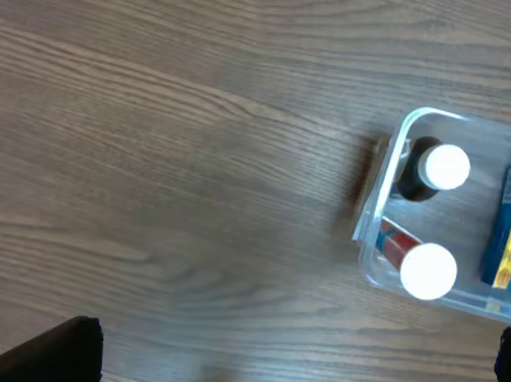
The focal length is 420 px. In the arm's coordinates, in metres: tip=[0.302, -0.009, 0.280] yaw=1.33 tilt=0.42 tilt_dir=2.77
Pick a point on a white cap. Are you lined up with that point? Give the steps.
White cap: at (428, 270)
Spot straight below the gripper: (280, 218)
Gap right in the image ≈ 0.088 m
Gap up in the image ≈ -0.018 m
Image right, in the arm's axes = (cos(yaw), sin(yaw)) = (cos(1.33), sin(1.33)) = (0.238, 0.971)
Image up, in the arm's axes = (-sin(yaw), cos(yaw)) = (-0.971, 0.238)
Move = gap right × image right + gap up × image up = 0.088 × (0.238, 0.971) + (-0.018) × (-0.971, 0.238) = (0.038, 0.081) m
Goal = tip + move = (0.302, -0.009) + (0.038, 0.081) = (0.340, 0.072) m
Length of the move = √(0.038² + 0.081²) = 0.089 m
Lined up (within 0.02 m)? 0.089 ≥ 0.02, so no
